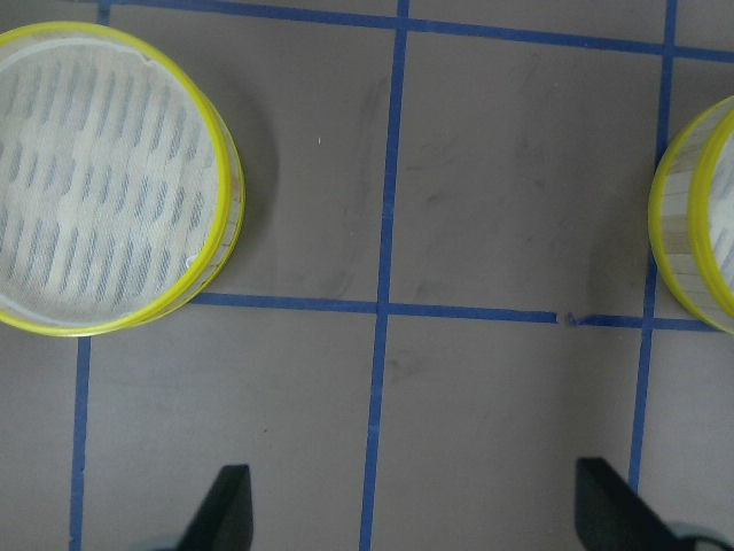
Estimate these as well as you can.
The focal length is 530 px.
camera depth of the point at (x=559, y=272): 46 centimeters.
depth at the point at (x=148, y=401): 44 centimeters.
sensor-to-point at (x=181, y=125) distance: 40 centimeters.
